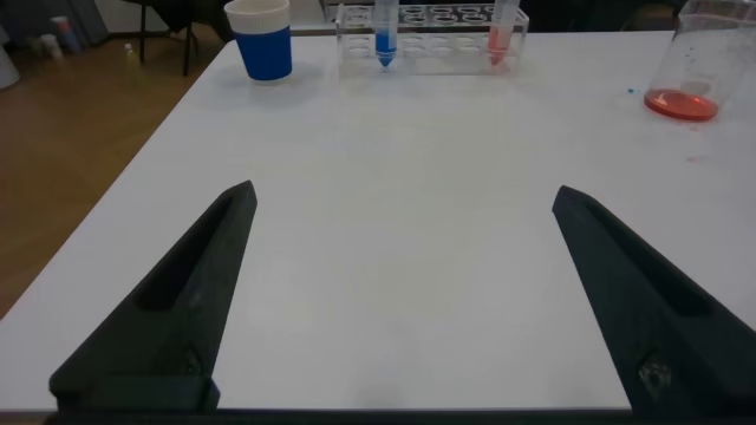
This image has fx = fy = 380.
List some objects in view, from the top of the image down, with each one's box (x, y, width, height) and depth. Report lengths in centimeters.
blue and white cup: [224, 0, 68, 81], 44.3 cm
clear beaker: [644, 0, 112, 122], 36.4 cm
tube with blue liquid: [373, 0, 26, 67], 46.5 cm
tube with red liquid: [488, 0, 32, 66], 48.3 cm
clear plastic tube rack: [335, 4, 194, 73], 51.3 cm

